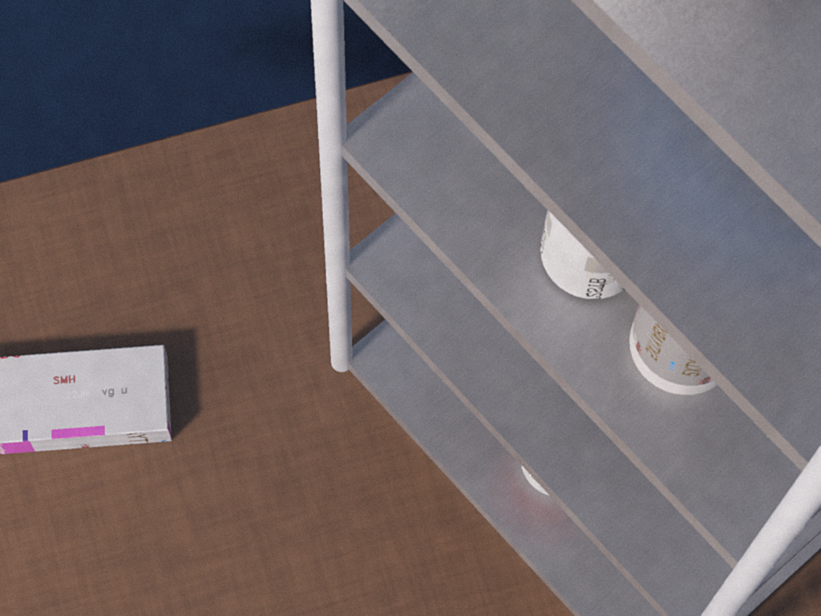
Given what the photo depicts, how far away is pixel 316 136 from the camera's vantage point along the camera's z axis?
1.553 meters

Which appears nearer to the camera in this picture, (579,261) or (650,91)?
(650,91)

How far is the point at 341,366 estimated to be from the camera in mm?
1482

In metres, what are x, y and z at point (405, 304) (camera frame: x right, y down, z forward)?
(-0.003, -0.002, 1.303)

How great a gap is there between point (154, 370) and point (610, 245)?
0.601 metres

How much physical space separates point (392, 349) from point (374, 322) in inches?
1.19

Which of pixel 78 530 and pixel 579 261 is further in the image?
pixel 78 530

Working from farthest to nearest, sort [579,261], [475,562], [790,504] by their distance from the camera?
1. [475,562]
2. [579,261]
3. [790,504]

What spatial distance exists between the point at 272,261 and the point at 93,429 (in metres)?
0.177

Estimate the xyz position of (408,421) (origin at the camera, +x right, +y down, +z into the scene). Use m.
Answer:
(-0.001, 0.077, 1.469)

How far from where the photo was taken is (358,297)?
151.3cm

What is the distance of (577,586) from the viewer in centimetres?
143.3

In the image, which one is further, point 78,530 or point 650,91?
point 78,530

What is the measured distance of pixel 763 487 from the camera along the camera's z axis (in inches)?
42.52

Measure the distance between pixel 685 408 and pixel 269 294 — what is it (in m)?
0.485

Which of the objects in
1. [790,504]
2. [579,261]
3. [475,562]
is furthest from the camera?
[475,562]

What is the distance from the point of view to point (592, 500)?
1.264m

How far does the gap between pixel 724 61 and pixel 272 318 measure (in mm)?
786

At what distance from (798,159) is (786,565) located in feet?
2.435

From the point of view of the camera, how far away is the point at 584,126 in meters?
0.944

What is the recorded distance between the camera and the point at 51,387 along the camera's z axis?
4.787 feet

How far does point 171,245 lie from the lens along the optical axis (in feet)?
4.998

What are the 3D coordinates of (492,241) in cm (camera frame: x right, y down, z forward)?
(4.2, -3.5, 112.2)
